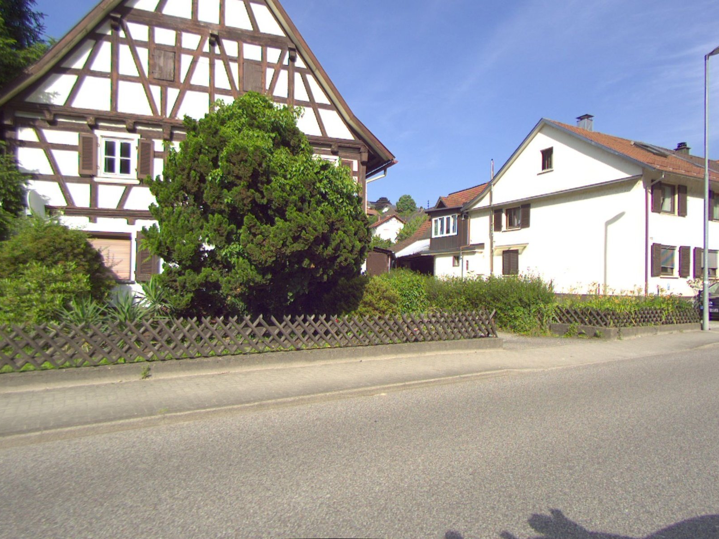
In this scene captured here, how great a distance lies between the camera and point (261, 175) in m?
7.09

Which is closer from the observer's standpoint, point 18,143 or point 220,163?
point 220,163

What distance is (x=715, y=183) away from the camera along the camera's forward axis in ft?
71.3

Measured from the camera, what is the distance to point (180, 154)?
6.87 meters

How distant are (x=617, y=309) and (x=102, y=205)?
13181 mm

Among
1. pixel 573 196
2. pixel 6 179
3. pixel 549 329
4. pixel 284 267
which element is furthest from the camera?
pixel 573 196

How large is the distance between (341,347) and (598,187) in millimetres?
17544

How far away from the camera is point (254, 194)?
7105mm

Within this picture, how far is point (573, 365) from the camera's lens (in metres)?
7.60

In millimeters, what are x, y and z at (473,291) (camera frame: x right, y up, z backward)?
(3813, -722, -15139)

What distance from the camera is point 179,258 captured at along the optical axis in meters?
7.23

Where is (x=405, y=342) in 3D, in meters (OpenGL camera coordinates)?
(0.79, -1.22, -7.79)

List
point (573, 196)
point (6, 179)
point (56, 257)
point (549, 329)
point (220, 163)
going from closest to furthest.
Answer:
point (220, 163)
point (56, 257)
point (6, 179)
point (549, 329)
point (573, 196)

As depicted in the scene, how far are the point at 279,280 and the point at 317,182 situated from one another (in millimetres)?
1942

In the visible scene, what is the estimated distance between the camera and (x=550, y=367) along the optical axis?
746 centimetres

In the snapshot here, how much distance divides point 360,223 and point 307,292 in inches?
74.4

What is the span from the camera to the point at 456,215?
28103 mm

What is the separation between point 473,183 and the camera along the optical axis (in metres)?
41.4

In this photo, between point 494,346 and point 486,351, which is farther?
point 494,346

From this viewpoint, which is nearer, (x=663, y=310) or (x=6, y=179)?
(x=6, y=179)

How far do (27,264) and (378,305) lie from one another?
6.68 meters

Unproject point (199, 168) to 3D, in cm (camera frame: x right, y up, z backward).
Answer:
(-257, 156, -699)

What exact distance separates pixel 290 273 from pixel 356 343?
168 centimetres
